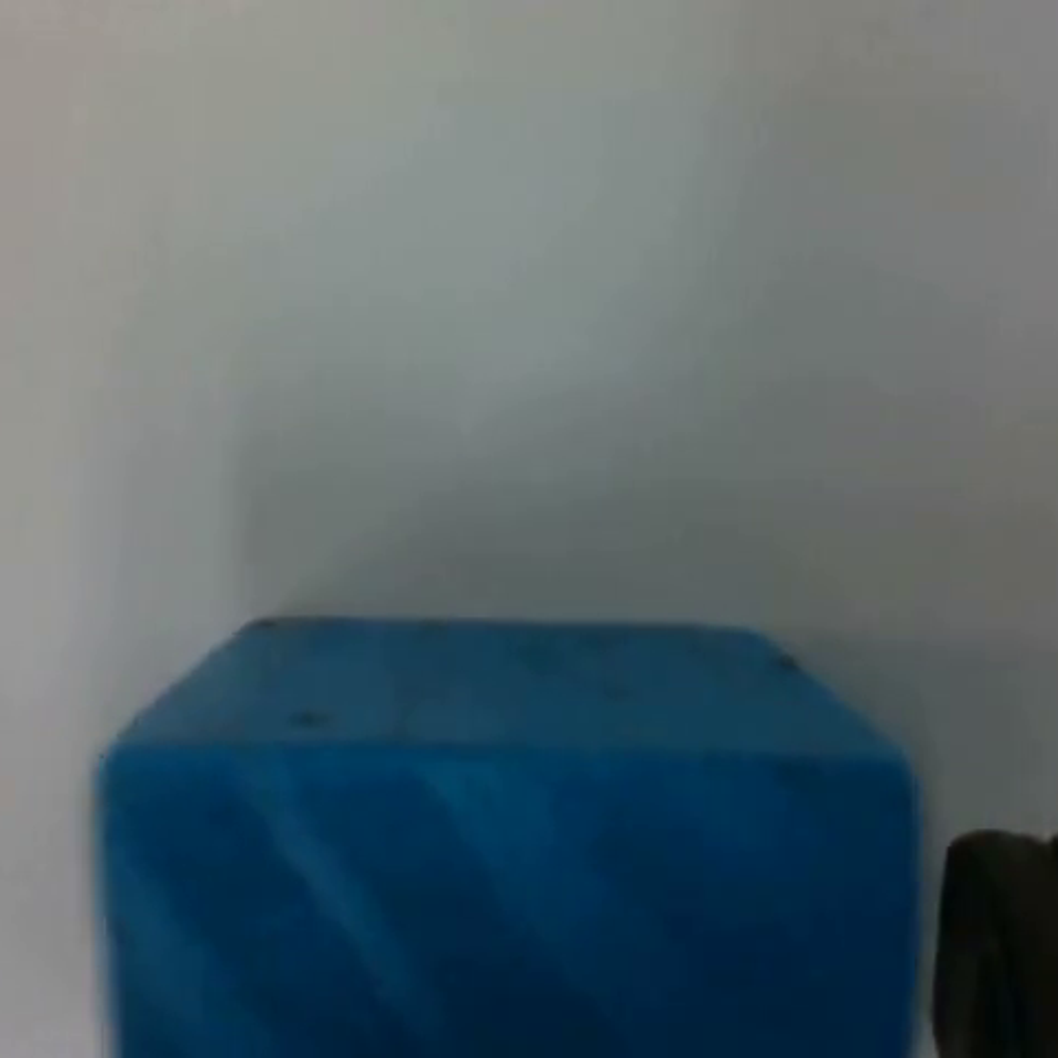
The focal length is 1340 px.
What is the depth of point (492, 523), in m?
0.131
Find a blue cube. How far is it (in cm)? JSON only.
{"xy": [505, 847], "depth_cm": 8.2}
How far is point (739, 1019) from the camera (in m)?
0.083
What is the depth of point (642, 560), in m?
0.131
